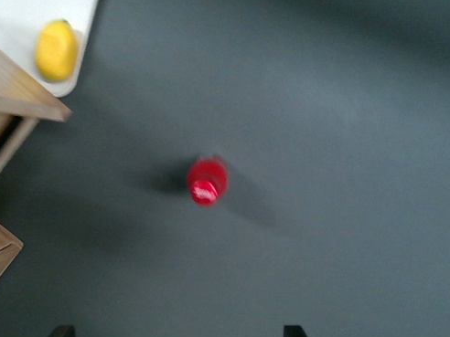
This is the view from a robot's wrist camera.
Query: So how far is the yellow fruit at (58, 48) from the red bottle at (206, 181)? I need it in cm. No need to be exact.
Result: My estimate is 30 centimetres.
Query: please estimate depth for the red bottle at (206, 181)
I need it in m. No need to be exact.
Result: Around 0.39 metres.
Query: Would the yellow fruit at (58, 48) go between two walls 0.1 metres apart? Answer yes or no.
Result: yes
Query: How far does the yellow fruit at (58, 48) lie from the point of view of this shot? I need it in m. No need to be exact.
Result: It's roughly 0.48 metres from the lens.
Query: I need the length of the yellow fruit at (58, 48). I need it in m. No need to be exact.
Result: That's around 0.08 metres.
